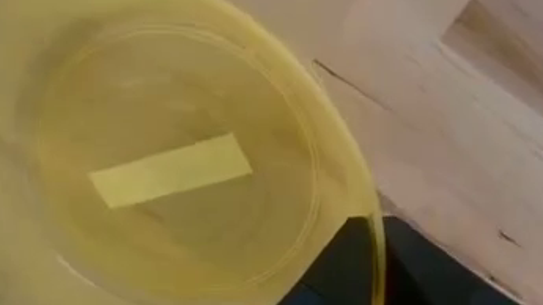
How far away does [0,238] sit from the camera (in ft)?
0.50

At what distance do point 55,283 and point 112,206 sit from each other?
0.098 feet

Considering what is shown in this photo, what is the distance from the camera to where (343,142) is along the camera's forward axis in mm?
134

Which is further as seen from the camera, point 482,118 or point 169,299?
point 169,299

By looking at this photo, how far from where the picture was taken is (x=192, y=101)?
0.14 m

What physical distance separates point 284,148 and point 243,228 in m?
0.03

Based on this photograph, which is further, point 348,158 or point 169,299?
point 169,299

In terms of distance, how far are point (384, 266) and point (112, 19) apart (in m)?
0.09

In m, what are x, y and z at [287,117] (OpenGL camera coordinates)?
(0.004, 0.009, -0.133)

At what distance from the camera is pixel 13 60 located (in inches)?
5.30

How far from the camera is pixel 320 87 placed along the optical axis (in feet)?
0.44

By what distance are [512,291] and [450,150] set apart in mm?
52

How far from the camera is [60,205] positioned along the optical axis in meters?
0.15

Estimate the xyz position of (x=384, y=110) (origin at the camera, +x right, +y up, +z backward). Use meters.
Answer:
(0.031, 0.011, -0.136)

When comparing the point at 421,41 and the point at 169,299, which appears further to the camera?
the point at 169,299

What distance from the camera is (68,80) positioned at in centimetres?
13.8

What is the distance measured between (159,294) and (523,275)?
0.360 feet

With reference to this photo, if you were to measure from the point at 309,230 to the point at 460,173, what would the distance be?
4.5 centimetres

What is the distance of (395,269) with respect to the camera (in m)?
0.08

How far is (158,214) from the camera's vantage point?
0.487 ft

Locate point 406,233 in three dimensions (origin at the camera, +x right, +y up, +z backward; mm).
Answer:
(26, -15, -94)
